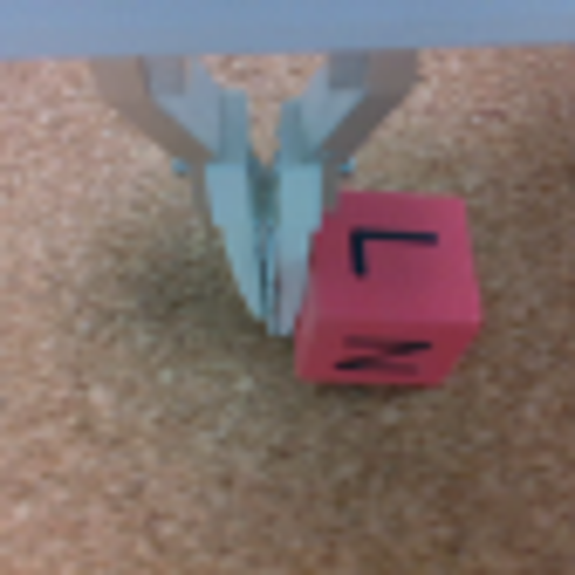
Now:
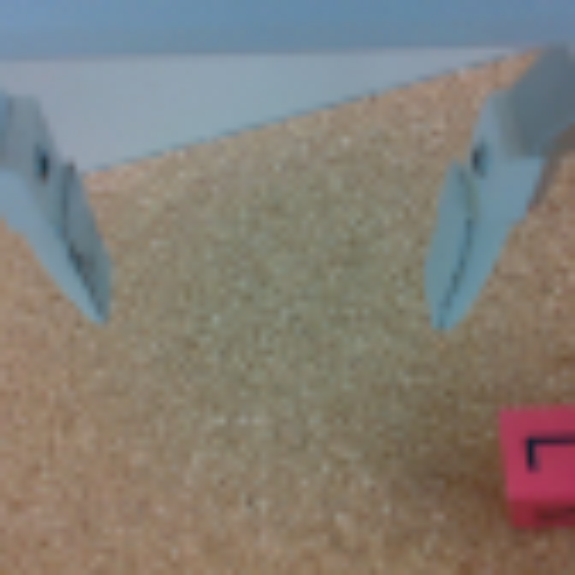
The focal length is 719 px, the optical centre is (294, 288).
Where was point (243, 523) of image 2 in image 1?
out of view
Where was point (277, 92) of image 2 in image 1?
out of view
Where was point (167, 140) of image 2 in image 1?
out of view
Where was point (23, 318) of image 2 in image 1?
out of view
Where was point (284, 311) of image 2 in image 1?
[47, 118]
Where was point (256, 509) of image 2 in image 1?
out of view
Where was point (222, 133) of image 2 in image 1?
out of view
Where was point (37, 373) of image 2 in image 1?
out of view
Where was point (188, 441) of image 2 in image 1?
out of view
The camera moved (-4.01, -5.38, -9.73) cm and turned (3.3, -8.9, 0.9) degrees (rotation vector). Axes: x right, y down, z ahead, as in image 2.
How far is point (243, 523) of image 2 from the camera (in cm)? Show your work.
In image 1: out of view, so can't triangulate
Depth by eye: about 30.2 cm
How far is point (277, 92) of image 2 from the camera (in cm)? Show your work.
In image 1: out of view, so can't triangulate
Depth by eye: about 43.1 cm
